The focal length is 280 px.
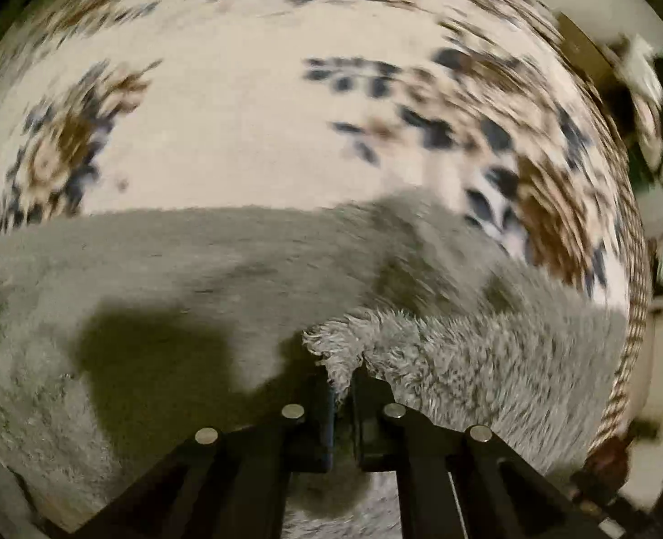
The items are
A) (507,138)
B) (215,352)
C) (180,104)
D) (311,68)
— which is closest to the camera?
(215,352)

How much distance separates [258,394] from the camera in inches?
4.91

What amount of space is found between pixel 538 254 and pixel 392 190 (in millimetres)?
142

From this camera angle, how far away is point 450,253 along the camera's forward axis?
0.156 metres

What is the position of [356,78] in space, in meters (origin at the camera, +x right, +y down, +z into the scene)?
(0.018, -0.147, 0.177)

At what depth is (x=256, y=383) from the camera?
0.414 feet

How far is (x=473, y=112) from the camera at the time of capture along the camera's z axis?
19.7cm

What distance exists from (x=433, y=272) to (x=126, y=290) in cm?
17.5

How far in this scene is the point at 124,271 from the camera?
0.127 m

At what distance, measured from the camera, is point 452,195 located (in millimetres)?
175

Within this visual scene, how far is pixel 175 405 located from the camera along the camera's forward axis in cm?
11.6

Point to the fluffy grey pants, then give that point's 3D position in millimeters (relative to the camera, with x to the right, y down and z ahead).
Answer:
(199, 283), at (-69, 7, 135)

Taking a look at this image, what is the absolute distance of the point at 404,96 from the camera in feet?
0.599

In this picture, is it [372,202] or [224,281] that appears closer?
[224,281]

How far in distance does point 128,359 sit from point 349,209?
153 mm

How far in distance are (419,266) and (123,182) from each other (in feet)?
0.623

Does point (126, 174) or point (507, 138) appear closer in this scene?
point (126, 174)

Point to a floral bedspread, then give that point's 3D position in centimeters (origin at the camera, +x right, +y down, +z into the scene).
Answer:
(228, 124), at (-6.6, -9.3, 15.2)

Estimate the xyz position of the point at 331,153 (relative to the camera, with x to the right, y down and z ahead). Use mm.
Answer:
(0, -72, 161)
